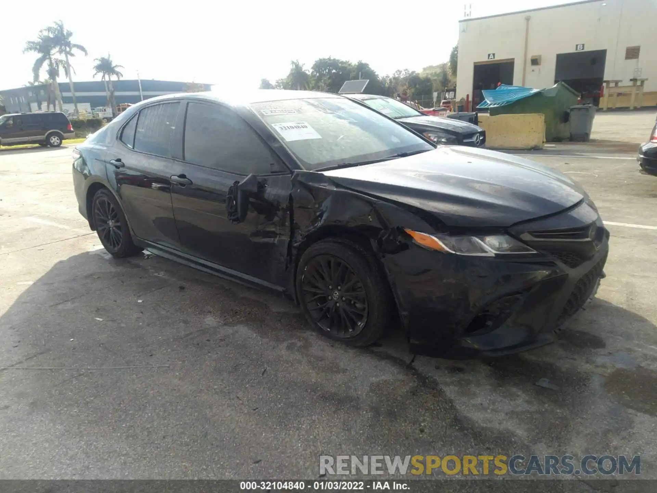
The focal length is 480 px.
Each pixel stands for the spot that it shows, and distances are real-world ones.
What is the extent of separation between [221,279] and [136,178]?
1.18 meters

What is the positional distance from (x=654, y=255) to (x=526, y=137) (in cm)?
992

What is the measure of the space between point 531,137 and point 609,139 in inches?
134

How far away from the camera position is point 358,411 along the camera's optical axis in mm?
2496

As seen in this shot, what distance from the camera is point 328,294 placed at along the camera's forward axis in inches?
120

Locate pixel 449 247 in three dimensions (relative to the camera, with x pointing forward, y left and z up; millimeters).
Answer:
(2467, -624, -6)

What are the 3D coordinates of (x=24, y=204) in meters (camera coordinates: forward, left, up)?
(8.40, 5.34, 0.74)

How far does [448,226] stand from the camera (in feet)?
8.19

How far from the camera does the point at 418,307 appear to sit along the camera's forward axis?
102 inches

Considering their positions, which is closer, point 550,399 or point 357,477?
point 357,477

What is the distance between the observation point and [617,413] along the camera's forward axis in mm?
2361

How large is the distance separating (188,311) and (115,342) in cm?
60

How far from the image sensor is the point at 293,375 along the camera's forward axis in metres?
2.85

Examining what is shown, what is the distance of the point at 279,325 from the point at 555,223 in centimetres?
197

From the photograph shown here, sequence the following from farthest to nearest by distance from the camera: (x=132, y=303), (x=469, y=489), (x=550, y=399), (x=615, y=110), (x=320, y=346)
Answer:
(x=615, y=110)
(x=132, y=303)
(x=320, y=346)
(x=550, y=399)
(x=469, y=489)

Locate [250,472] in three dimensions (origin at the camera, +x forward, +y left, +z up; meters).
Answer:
(2.13, 0.35, -1.01)

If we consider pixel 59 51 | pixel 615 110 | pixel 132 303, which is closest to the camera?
pixel 132 303

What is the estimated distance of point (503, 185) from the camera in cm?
280

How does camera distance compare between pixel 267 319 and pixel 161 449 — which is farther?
pixel 267 319

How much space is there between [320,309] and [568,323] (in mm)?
1485

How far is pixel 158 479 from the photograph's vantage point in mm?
2117

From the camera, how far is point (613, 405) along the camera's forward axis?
95.3 inches

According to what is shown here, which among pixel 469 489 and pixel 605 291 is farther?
pixel 605 291
